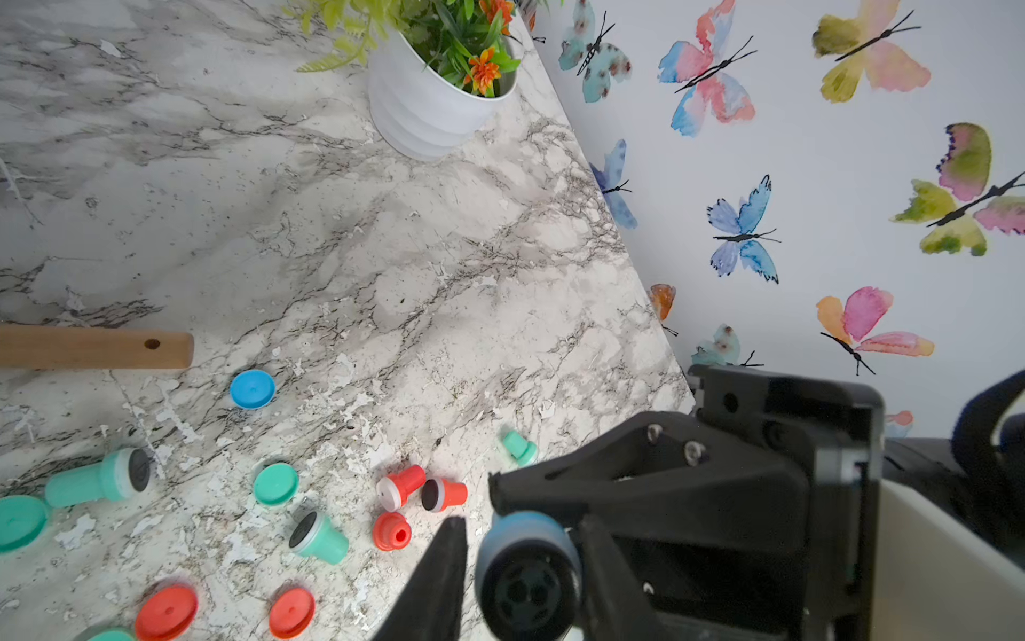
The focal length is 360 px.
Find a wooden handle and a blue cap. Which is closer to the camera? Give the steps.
Wooden handle: at (162, 348), depth ≈ 22.0 cm
Blue cap: at (254, 385), depth ≈ 26.1 cm
Comparison: 22.0 < 26.1
Closer: wooden handle
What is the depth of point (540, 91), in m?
0.57
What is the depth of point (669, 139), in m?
0.57
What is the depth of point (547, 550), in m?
0.08
